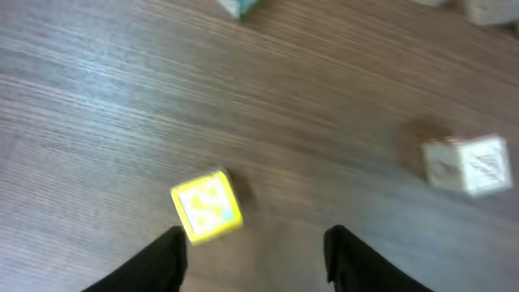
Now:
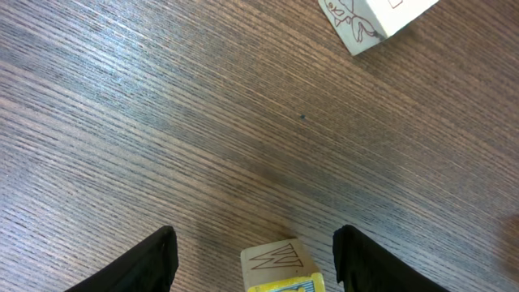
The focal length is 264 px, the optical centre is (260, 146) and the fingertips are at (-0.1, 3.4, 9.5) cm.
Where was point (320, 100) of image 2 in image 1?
[219, 57]
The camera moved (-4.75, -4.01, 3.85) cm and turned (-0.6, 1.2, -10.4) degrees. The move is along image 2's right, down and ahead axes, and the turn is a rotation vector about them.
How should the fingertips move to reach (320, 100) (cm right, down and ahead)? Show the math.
In image 1: (219, 57)
Lens distortion: small
With the camera's turn undone = (219, 57) rotated by (0.6, -1.2, 10.4) degrees = (230, 47)
Shift in x = 230 - 320 = -90 px
Pixels from centre = 230 - 260 = -30 px
Depth = (focal length × move right - pixels from centre × move ahead) / shift = (264 × (-4.75) - (-30) × 3.85) / (-90) = (-1254 - (-115.5)) / (-90) = -1138.5 / (-90) = 12.7 cm
Right of the camera = (x - centre x) × depth / focal length = (320 - 260) × 12.7 / 264 = 2.9 cm
Down from the camera = (y - centre y) × depth / focal length = (100 - 146) × 12.7 / 264 = -2.2 cm
Offset = (right, down, depth) - fingertips = (2.9, -2.2, 12.7) - (-0.1, 3.4, 9.5) = (3.0, -5.6, 3.2) cm
Between the fingers? no
